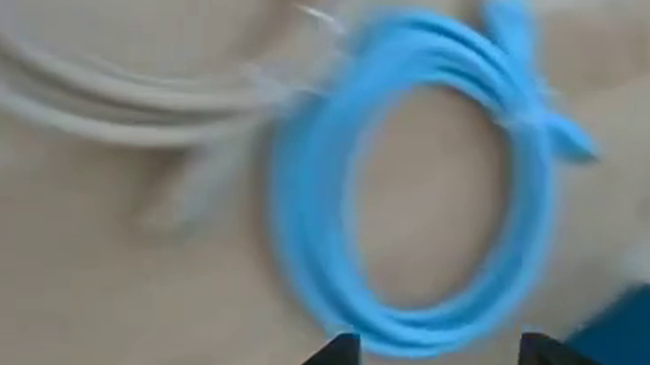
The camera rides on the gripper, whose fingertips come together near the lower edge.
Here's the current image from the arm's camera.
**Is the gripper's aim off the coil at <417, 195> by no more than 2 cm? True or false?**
True.

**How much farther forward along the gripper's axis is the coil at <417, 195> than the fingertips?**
About 151 mm.

